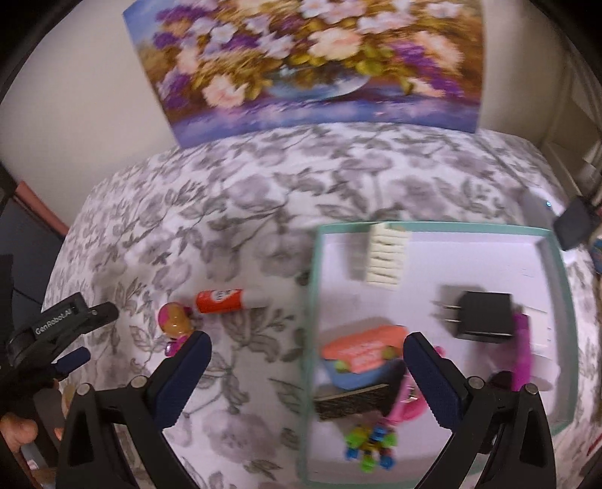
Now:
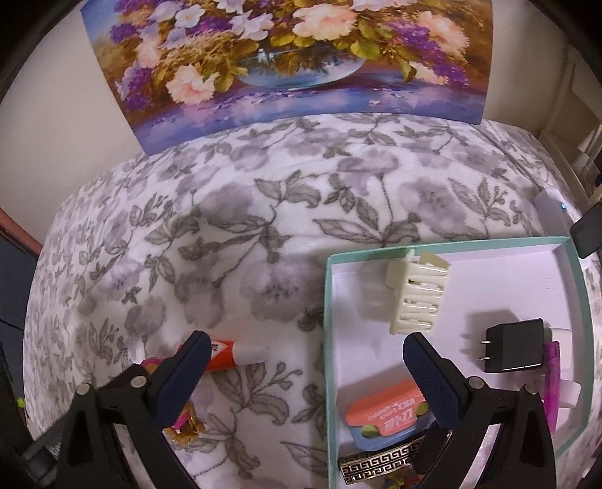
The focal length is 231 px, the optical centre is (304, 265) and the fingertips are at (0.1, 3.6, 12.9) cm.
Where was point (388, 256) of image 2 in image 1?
[368, 230]
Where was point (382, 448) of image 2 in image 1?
[353, 388]
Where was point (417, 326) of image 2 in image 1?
[385, 279]
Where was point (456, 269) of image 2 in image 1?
[431, 247]
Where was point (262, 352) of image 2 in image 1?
[264, 300]
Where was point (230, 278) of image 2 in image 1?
[246, 245]
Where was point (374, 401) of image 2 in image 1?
[347, 340]
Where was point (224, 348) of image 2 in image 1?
[234, 293]
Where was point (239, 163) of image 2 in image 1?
[261, 159]
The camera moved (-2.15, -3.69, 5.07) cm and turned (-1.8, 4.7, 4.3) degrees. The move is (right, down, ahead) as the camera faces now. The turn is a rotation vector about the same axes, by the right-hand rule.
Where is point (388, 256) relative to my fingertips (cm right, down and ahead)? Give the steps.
Same point in image 1: (368, 230)
Lens distortion: small
Without the rotation = (368, 230) rotated by (1.8, -4.7, -4.3) degrees = (345, 219)
Parallax in x = 345 - 388 = -43 px
Pixels from centre = 345 - 304 = 41 px
Depth = (focal length * move right - pixels from centre * move ahead) / parallax = (231 * (-2.15) - 41 * 5.07) / (-43) = (-496.65 - 207.87) / (-43) = -704.52 / (-43) = 16.4 cm
Right of the camera ≈ 6.2 cm
Down from the camera ≈ -0.6 cm
Offset = (right, down, depth) - fingertips = (6.2, -0.6, 16.4) - (0.1, 3.6, 12.9) = (6.1, -4.2, 3.5) cm
Between the fingers? no
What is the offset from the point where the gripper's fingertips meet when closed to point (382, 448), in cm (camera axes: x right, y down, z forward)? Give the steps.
Same point in image 1: (353, 388)
Lens distortion: too large to triangulate
Estimated depth ≈ 11.5 cm
Right of the camera ≈ 5.4 cm
Down from the camera ≈ 12.6 cm
Offset = (right, down, depth) - fingertips = (5.4, 12.6, 11.5) - (0.1, 3.6, 12.9) = (5.3, 9.0, -1.4) cm
Between the fingers? no
